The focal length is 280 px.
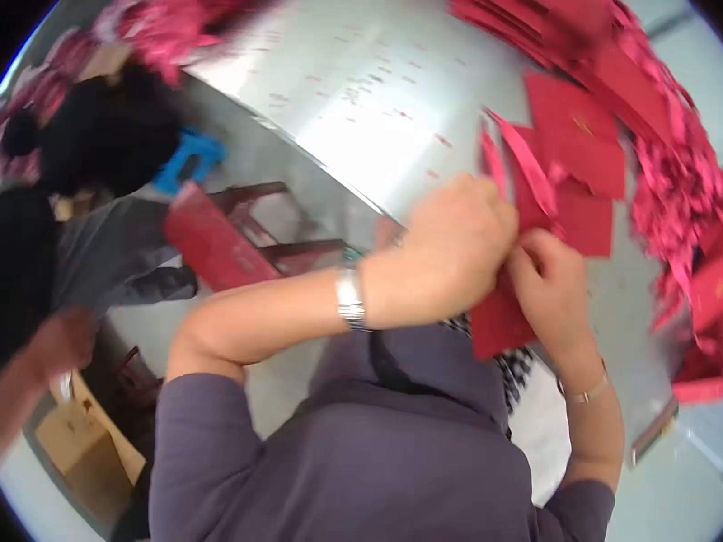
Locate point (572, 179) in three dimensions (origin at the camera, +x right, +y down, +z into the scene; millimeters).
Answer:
(218, -100, 215)

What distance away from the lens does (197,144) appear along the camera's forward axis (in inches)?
34.66

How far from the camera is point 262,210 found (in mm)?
953

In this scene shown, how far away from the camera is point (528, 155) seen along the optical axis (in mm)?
213

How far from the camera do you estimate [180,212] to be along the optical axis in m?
0.548

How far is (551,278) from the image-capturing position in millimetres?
182

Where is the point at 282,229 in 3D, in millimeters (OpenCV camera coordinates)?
(-278, -149, 944)

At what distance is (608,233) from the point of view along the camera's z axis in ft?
0.722

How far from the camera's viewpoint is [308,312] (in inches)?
7.74

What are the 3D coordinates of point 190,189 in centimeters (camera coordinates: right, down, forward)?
(-40.3, -19.6, 54.1)

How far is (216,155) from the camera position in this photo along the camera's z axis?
3.020 feet

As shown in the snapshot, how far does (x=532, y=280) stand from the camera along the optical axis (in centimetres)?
19.0
